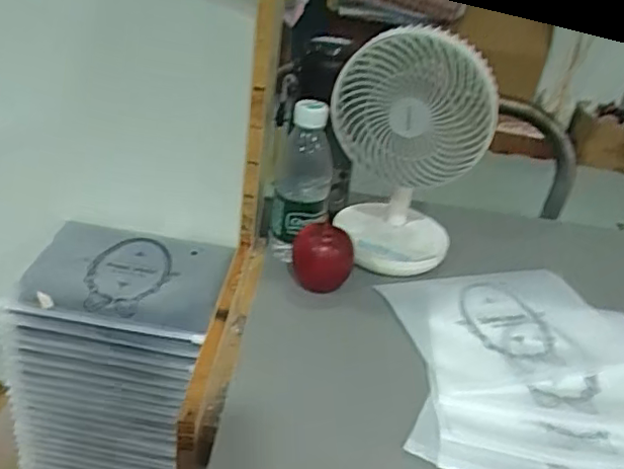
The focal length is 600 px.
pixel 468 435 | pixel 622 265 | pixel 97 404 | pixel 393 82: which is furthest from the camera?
pixel 622 265

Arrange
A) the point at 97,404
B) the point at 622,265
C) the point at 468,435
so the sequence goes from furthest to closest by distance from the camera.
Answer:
the point at 622,265 > the point at 97,404 > the point at 468,435

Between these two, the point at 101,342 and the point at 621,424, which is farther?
the point at 101,342

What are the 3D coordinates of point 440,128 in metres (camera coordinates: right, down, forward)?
(0.129, -0.106, 0.597)

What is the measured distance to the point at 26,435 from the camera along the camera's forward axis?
0.692 m

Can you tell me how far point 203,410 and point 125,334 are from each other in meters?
0.173

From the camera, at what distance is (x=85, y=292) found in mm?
620

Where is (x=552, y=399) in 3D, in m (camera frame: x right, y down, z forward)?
(0.211, 0.144, 0.522)

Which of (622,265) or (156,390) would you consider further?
(622,265)

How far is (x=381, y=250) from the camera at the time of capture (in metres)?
0.677

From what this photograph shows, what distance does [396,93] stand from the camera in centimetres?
60.8

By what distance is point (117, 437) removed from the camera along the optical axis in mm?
687

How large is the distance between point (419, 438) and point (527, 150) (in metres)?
2.241

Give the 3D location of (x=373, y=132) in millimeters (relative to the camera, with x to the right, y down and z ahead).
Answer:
(65, -108, 632)

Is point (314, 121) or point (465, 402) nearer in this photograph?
point (465, 402)

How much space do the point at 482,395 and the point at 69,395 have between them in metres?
0.445

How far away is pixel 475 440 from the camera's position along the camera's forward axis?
46.7 centimetres

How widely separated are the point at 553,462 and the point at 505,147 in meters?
2.227

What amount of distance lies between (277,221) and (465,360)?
24.7cm

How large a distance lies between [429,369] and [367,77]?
284 millimetres

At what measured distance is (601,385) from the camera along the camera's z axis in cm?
55.0

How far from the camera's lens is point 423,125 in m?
0.602

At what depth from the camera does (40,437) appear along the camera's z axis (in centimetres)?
69.2
